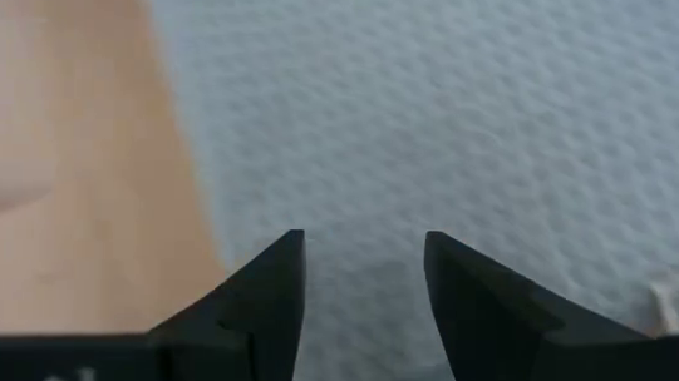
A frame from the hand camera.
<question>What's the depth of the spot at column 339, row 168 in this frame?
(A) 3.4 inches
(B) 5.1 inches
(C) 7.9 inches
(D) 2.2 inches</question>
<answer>B</answer>
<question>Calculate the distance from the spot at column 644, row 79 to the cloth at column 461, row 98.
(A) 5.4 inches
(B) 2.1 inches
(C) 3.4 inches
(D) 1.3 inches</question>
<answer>B</answer>
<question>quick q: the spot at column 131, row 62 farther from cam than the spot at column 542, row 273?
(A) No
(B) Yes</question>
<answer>B</answer>
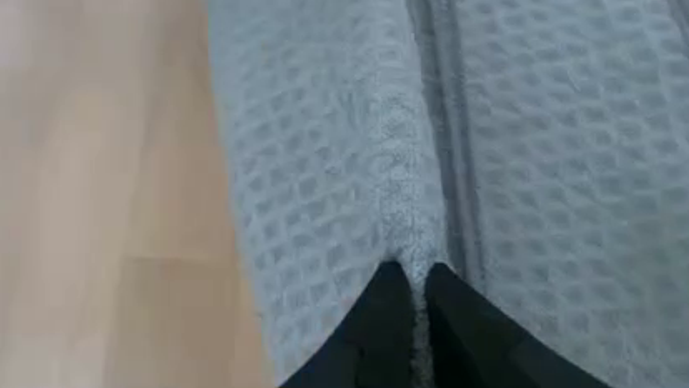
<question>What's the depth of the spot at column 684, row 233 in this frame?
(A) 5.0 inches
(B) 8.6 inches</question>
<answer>A</answer>
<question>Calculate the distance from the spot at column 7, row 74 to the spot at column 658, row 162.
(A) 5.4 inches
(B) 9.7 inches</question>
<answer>B</answer>
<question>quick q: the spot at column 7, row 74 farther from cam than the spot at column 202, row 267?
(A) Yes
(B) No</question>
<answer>A</answer>
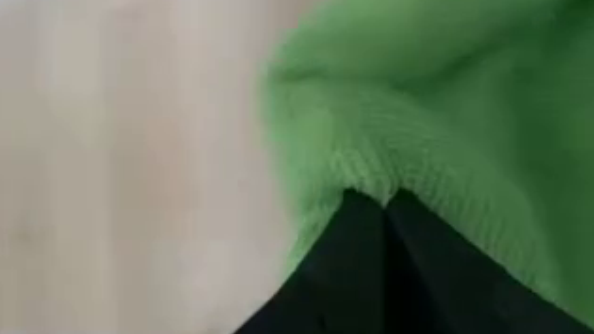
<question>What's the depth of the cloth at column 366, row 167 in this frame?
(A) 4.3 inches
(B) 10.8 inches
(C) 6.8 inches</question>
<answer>A</answer>
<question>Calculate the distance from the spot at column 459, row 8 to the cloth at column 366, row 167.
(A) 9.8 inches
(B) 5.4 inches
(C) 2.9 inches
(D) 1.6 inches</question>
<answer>D</answer>
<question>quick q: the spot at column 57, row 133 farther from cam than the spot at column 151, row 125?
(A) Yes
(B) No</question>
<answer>A</answer>
